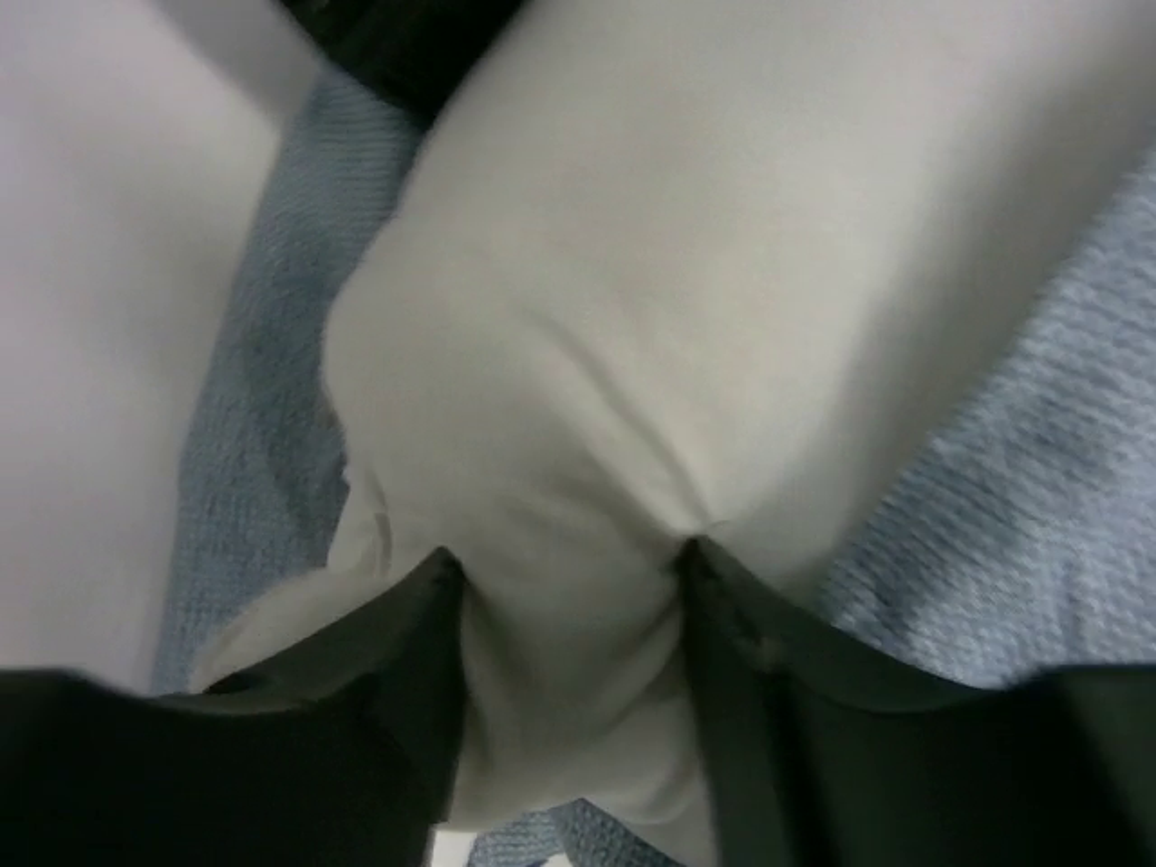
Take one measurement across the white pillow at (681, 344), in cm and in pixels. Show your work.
Real size ~ 12.7 cm
Endpoints: (410, 182), (894, 471)
Apparent size = sqrt((894 - 410)**2 + (471 - 182)**2) = 564 px
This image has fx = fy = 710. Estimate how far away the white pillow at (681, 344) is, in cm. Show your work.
Depth = focal length * real size / apparent size = 710 * 12.7 / 564 = 16.0 cm
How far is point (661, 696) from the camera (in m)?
0.138
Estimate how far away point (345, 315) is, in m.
0.149
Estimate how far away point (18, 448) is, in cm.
19.8
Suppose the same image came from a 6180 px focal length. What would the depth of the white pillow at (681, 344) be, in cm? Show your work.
Depth = focal length * real size / apparent size = 6180 * 12.7 / 564 = 139.2 cm
